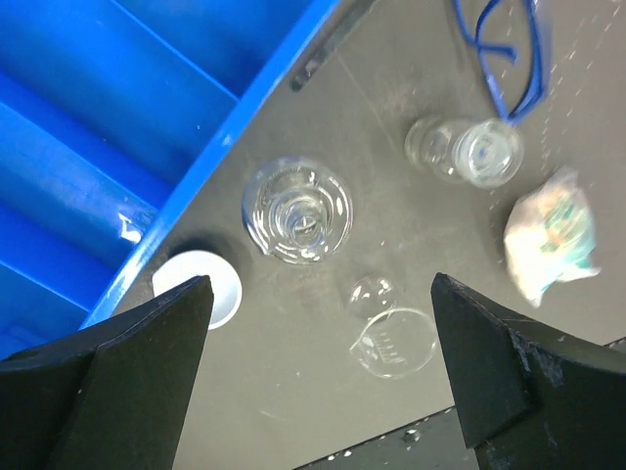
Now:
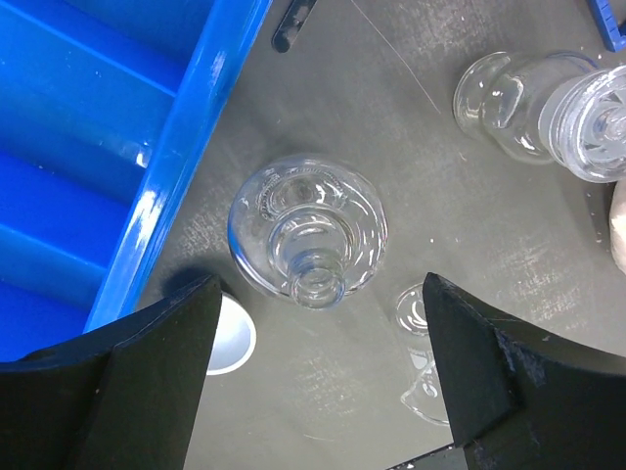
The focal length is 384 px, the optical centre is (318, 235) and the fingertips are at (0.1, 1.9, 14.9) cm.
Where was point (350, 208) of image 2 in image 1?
[330, 194]
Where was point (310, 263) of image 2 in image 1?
[302, 221]
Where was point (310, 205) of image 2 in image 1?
[304, 187]
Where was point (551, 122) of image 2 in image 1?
[456, 152]
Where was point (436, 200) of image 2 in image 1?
[388, 212]
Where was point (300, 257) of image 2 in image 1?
[294, 220]
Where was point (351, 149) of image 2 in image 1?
[332, 163]
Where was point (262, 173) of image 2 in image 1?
[271, 165]
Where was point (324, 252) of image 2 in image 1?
[311, 217]
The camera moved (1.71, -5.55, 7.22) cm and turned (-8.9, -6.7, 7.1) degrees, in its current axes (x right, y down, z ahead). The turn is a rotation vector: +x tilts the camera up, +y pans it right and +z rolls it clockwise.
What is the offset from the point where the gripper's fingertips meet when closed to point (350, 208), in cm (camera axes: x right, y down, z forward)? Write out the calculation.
Same point in image 1: (330, 194)
Lens distortion: small
With the camera's turn undone = (330, 194) rotated by (8.9, 6.7, -7.1) degrees = (367, 127)
Parallax in y = 127 - 208 = -81 px
Pixels from centre = 127 - 235 = -108 px
Depth = (focal length * move down - pixels from centre * move ahead) / parallax = (384 * (-5.55) - (-108) * 7.22) / (-81) = (-2131.2 - (-779.76)) / (-81) = -1351.44 / (-81) = 16.7 cm
Right of the camera = (x - centre x) * depth / focal length = (350 - 318) * 16.7 / 384 = 1.4 cm
Down from the camera = (y - centre y) * depth / focal length = (208 - 235) * 16.7 / 384 = -1.2 cm
From the fingertips = (right, down, depth) - fingertips = (1.4, -1.2, 16.7) - (0.1, 1.9, 14.9) = (1.3, -3.1, 1.8) cm
Between the fingers? no
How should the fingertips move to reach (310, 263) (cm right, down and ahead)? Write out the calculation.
Same point in image 1: (302, 221)
Lens distortion: small
With the camera's turn undone = (302, 221) rotated by (8.9, 6.7, -7.1) degrees = (342, 160)
Parallax in y = 160 - 263 = -103 px
Pixels from centre = 160 - 235 = -75 px
Depth = (focal length * move down - pixels from centre * move ahead) / parallax = (384 * (-5.55) - (-75) * 7.22) / (-103) = (-2131.2 - (-541.5)) / (-103) = -1589.7 / (-103) = 15.4 cm
Right of the camera = (x - centre x) * depth / focal length = (310 - 318) * 15.4 / 384 = -0.3 cm
Down from the camera = (y - centre y) * depth / focal length = (263 - 235) * 15.4 / 384 = 1.1 cm
From the fingertips = (right, down, depth) - fingertips = (-0.3, 1.1, 15.4) - (0.1, 1.9, 14.9) = (-0.4, -0.8, 0.5) cm
Between the fingers? maybe
